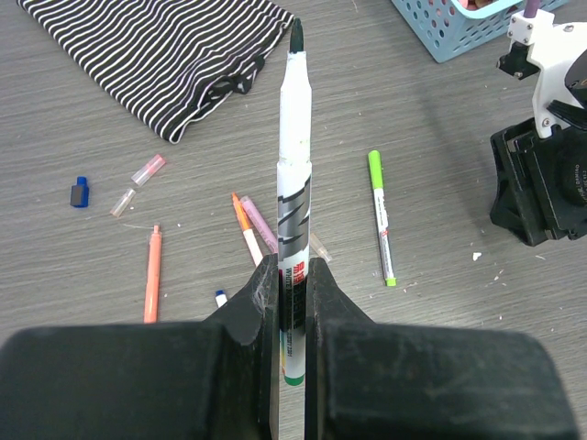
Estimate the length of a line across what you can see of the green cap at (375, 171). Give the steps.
Real size ~ 4.1 cm
Opposite edges: (373, 150), (378, 187)
Size in the image = sqrt((378 - 373)**2 + (187 - 150)**2) = 37 px
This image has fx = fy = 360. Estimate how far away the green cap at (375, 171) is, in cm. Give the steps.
Depth = focal length * real size / size in the image = 360 * 4.1 / 37 = 39.9 cm
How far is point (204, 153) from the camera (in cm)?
39.6
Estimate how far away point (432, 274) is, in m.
0.358
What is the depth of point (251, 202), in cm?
37.3
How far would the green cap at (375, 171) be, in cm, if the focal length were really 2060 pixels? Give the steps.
Depth = focal length * real size / size in the image = 2060 * 4.1 / 37 = 228.3 cm
